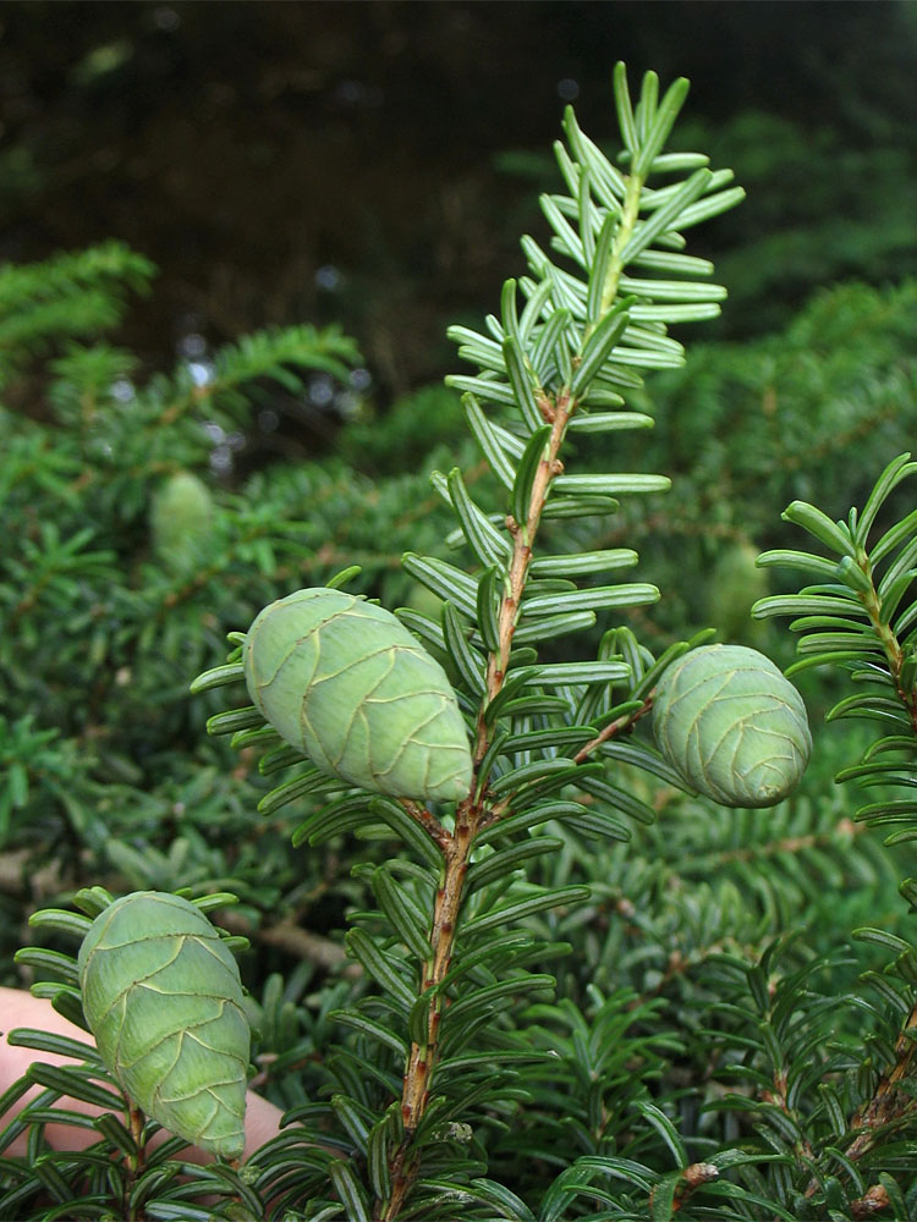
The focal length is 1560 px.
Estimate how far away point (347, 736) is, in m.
0.13
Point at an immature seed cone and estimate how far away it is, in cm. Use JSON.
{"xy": [169, 1016], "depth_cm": 13.3}
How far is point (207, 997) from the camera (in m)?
0.14
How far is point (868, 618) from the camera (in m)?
0.15
